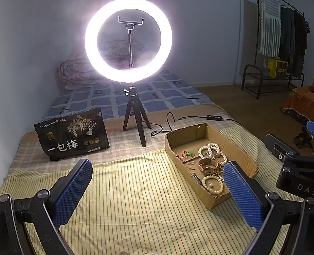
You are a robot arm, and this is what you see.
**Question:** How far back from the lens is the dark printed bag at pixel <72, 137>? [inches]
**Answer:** 18.3 in.

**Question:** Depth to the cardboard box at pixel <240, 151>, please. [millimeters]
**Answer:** 413 mm.

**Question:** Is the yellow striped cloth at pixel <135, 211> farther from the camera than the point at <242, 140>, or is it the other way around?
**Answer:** The point at <242, 140>.

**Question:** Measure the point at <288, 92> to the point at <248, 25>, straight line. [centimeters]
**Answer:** 128.5 cm.

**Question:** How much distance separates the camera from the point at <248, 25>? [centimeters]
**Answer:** 167.7 cm.

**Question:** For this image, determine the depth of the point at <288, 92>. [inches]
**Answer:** 75.5 in.

